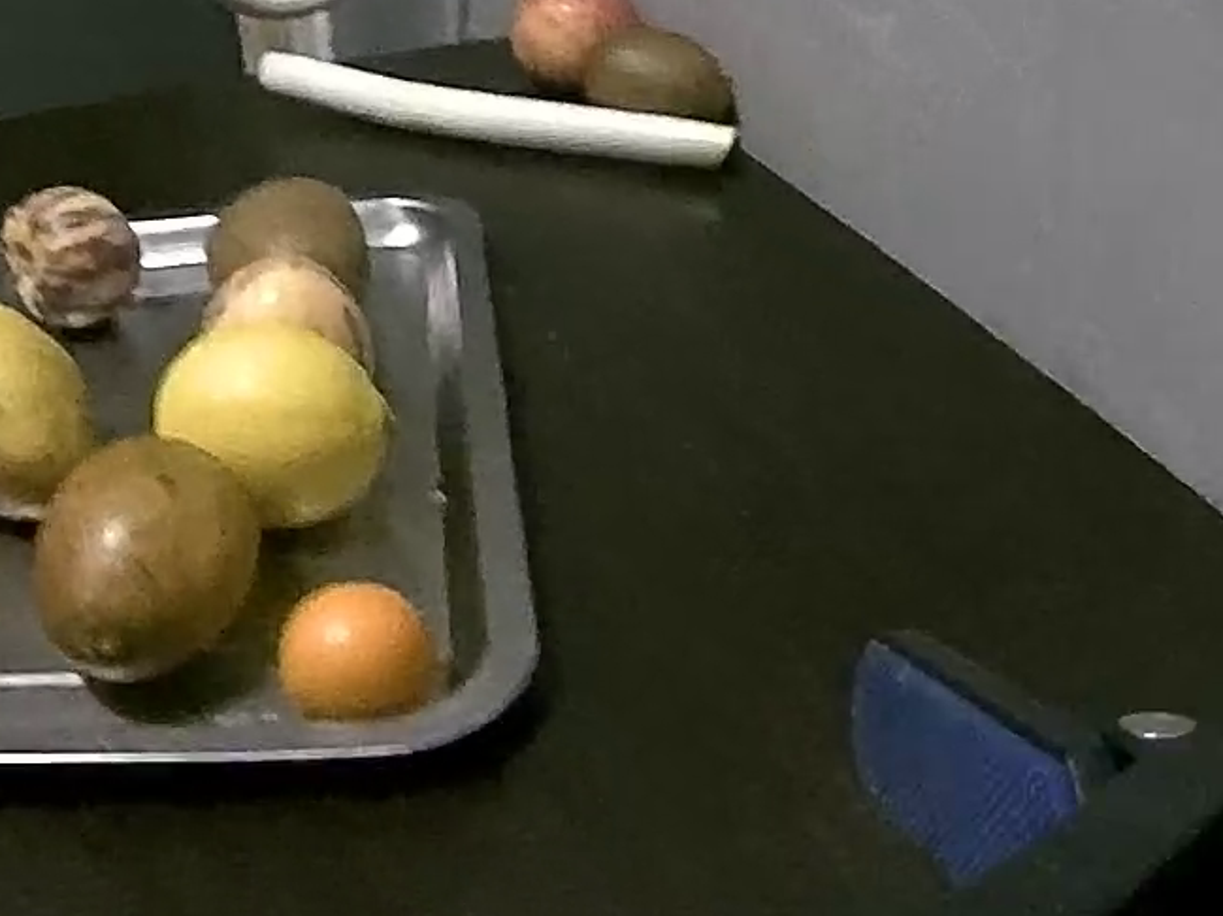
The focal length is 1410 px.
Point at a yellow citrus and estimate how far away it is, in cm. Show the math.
Position in the image: (276, 421)
Edges: (193, 341), (368, 494)
Apparent span = sqrt((368 - 193)^2 + (494 - 341)^2) = 232 px
Real span: about 6.2 cm
Distance = focal length * real span / apparent span = 1410 * 6.2 / 232 = 37.7 cm
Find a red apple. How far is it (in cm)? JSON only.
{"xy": [568, 25], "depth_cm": 67.0}
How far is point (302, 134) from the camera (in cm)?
67.4
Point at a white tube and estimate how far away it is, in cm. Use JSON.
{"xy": [498, 110], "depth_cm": 62.5}
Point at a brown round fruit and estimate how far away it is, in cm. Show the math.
Position in the image: (144, 553)
Edges: (56, 647), (232, 471)
Apparent span = sqrt((232 - 56)^2 + (647 - 471)^2) = 249 px
Real span: about 5.9 cm
Distance = focal length * real span / apparent span = 1410 * 5.9 / 249 = 33.4 cm
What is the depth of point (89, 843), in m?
0.291
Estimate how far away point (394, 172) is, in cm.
62.5
